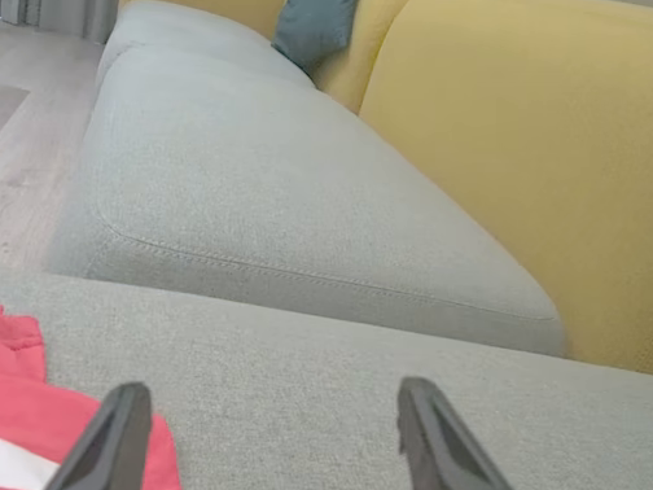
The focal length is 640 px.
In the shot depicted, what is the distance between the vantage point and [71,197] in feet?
2.206

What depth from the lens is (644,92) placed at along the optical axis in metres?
0.792

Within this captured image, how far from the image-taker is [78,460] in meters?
0.081

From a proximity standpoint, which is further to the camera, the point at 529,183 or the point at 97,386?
the point at 529,183

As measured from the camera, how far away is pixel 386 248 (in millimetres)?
682

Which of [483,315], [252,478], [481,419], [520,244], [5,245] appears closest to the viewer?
[252,478]

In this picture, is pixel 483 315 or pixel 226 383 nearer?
pixel 226 383

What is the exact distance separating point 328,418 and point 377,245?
37.9cm

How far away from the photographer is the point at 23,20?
3.317 metres

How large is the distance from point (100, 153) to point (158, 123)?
10.8 cm

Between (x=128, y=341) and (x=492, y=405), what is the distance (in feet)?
0.718

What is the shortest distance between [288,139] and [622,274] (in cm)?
46.2

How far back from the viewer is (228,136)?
835 mm

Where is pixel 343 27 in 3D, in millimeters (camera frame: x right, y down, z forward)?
(42, -566, 1792)

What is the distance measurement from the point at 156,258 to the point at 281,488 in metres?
0.348

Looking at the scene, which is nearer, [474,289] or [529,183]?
[474,289]

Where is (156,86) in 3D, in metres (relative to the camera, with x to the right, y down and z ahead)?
(-0.272, -0.250, 1.039)

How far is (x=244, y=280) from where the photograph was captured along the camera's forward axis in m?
0.586

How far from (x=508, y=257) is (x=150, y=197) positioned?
18.49 inches

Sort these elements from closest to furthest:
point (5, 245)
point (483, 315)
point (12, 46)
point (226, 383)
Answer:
1. point (226, 383)
2. point (483, 315)
3. point (5, 245)
4. point (12, 46)

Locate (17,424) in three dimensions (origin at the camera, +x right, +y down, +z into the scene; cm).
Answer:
(-11.5, 6.6, 22.1)

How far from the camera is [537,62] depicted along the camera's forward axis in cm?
100.5

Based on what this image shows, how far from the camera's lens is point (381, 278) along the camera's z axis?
64.6 cm
